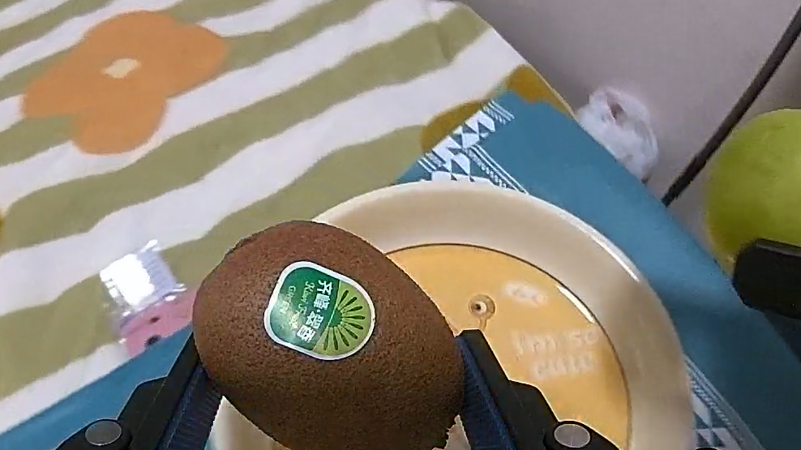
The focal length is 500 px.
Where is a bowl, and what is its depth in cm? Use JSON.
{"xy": [660, 315], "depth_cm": 19.0}
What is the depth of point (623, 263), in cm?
20.6
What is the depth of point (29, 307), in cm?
39.9
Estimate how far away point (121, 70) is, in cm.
60.9
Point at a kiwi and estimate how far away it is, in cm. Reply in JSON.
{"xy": [327, 345], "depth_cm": 8.9}
